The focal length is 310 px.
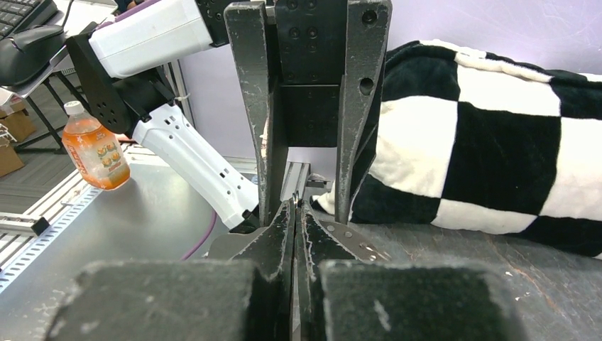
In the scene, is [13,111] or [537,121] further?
[13,111]

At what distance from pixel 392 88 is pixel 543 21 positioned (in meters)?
0.28

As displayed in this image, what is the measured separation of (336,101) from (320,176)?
1.883 ft

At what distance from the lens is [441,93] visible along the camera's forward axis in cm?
48.3

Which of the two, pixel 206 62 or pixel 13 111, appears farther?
pixel 13 111

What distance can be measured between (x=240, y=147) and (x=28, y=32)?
46.7 cm

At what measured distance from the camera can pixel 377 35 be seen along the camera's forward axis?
15.2 cm

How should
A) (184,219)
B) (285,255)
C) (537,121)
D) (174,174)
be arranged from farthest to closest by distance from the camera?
(174,174) > (184,219) > (537,121) > (285,255)

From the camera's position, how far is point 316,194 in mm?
705

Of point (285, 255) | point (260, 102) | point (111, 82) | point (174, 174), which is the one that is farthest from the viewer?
point (174, 174)

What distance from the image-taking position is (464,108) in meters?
0.47

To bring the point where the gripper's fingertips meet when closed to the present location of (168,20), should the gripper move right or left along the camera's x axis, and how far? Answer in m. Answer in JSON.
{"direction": "left", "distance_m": 0.125}

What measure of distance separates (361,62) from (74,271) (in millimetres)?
622

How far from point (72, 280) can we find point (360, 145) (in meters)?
0.59

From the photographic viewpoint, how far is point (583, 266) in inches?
21.04

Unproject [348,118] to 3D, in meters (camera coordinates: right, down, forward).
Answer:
(0.026, -0.028, 0.162)

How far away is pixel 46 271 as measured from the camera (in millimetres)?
541

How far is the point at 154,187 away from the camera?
2.355 ft

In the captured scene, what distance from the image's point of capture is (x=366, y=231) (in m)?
0.60

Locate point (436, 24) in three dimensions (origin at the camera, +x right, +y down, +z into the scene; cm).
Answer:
(24.7, -26.4, 54.8)

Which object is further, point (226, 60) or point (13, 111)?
point (13, 111)

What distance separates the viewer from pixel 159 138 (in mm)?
410

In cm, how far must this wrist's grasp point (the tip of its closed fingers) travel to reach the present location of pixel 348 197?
3.0

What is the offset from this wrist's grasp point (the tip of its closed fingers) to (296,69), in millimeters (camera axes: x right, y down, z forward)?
(0, -78, 35)

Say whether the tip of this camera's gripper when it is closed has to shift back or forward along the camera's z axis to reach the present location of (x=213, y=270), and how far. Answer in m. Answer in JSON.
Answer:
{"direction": "back", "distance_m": 0.116}

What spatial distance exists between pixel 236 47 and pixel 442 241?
557 millimetres

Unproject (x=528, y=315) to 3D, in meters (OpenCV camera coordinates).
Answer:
(0.352, 0.222, 0.468)
